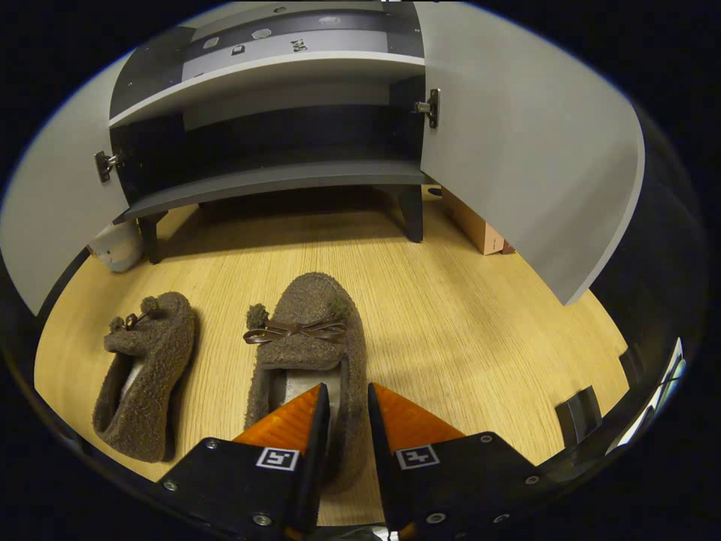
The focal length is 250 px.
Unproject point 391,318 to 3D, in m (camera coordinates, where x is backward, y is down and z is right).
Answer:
(-0.276, 0.063, 0.037)

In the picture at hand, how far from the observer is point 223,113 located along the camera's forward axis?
0.38m

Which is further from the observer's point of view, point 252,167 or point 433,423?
point 252,167

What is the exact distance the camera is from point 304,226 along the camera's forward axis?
16.96 inches

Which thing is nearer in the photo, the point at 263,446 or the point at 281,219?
the point at 263,446

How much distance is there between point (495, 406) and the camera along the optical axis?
18.2 centimetres

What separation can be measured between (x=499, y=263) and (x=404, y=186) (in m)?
0.22

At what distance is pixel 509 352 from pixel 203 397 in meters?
0.35

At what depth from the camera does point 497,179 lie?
0.17m

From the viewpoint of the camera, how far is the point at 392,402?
11.0cm

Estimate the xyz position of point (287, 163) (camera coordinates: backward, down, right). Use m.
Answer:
(-0.345, -0.200, -0.117)

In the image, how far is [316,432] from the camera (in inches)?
3.26

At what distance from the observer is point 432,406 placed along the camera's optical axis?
0.618 ft

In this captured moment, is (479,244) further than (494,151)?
Yes

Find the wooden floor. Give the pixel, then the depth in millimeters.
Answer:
[463, 315], 280 millimeters

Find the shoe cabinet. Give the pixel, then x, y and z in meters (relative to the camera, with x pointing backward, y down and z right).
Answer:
(267, 180), at (-0.275, -0.133, -0.118)

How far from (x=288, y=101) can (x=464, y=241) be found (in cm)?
52.1

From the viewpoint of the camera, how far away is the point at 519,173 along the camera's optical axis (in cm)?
14.2

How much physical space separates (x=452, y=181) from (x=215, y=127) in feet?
1.81
